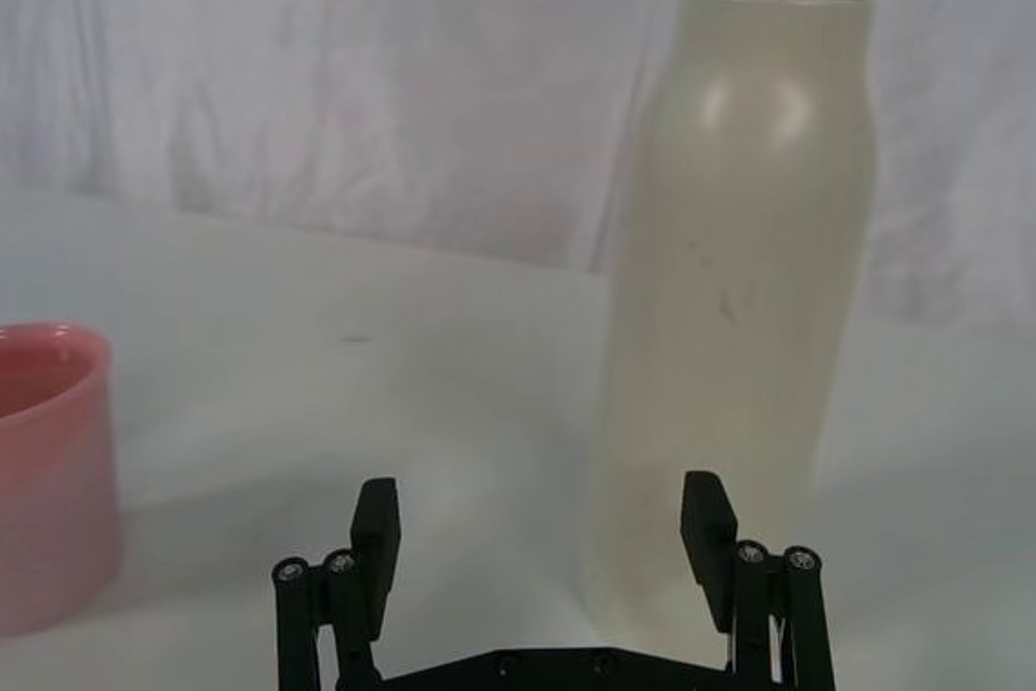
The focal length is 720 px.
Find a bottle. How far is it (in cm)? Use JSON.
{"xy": [747, 199], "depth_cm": 16.0}
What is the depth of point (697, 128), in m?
0.164
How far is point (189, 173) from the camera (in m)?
0.710
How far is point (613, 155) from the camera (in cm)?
57.7
